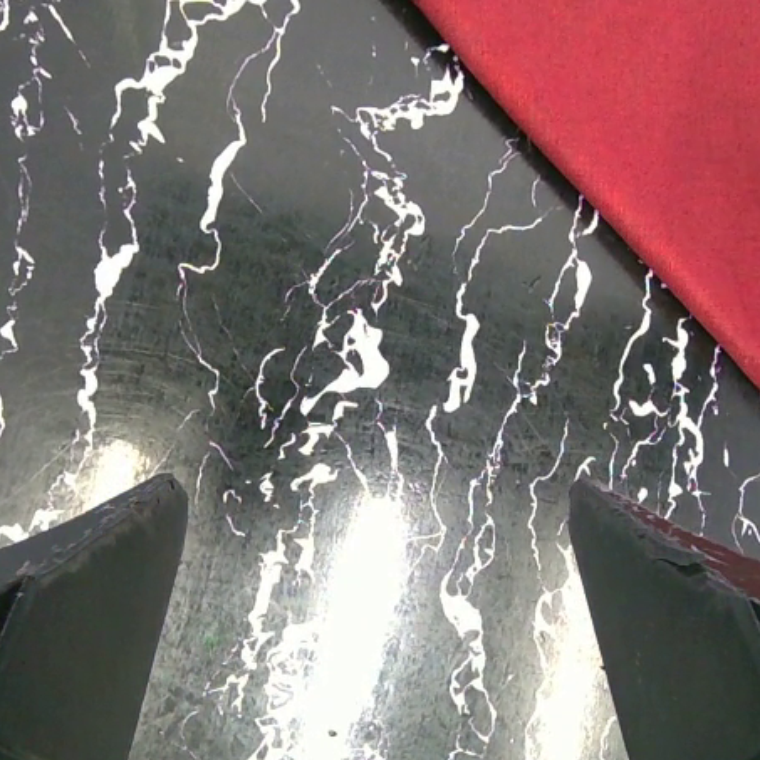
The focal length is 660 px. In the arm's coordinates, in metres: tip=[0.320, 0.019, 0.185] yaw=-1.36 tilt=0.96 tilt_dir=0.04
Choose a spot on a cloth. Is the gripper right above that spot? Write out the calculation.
Cloth: at (687, 113)
Where the gripper would land: (298, 473)
Offset right in the picture: about 0.218 m
Offset up in the picture: about 0.208 m
Picture right, in the arm's axes = (cos(yaw), sin(yaw)) = (cos(-1.36), sin(-1.36)) = (0.209, -0.978)
Picture up, in the arm's axes = (-sin(yaw), cos(yaw)) = (0.978, 0.209)
Move = offset right * picture right + offset up * picture up = 0.218 * (0.209, -0.978) + 0.208 * (0.978, 0.209) = (0.249, -0.170) m
Target = tip + move = (0.320, 0.019) + (0.249, -0.170) = (0.569, -0.151) m
Distance to move = sqrt(0.249^2 + (-0.170)^2) = 0.301 m
Lined up (within 0.02 m)? 0.301 >= 0.02, so no
